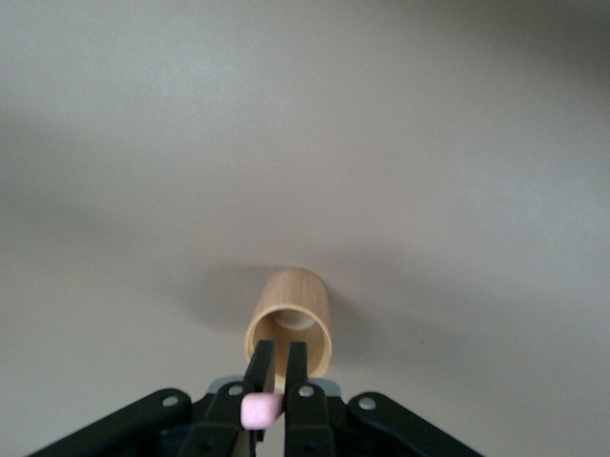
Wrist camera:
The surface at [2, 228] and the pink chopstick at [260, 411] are 49 cm apart.
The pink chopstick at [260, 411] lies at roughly 11 cm from the camera.
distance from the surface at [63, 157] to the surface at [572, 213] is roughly 60 cm
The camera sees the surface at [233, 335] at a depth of 46 cm.
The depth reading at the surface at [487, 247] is 44 cm.
